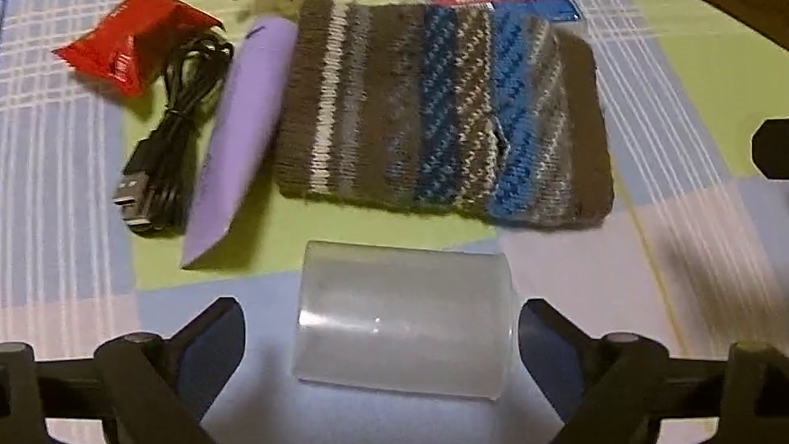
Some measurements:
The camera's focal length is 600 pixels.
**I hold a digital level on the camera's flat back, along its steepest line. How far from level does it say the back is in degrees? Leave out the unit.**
25

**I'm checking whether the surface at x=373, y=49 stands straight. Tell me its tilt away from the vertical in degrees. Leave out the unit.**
53

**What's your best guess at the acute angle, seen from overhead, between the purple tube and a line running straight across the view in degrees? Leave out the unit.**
82

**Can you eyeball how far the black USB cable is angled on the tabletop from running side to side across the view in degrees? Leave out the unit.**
84

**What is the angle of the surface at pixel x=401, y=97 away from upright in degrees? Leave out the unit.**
76

